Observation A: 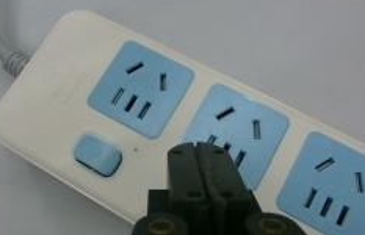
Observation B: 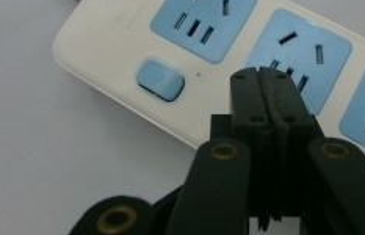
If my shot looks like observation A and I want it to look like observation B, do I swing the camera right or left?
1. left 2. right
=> 1. left
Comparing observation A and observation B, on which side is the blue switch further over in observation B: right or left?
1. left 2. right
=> 2. right
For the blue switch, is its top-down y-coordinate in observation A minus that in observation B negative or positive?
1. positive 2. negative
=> 1. positive
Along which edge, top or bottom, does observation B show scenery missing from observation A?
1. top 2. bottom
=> 2. bottom
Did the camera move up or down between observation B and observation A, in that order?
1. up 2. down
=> 1. up
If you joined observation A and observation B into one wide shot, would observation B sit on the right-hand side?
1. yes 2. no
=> 2. no
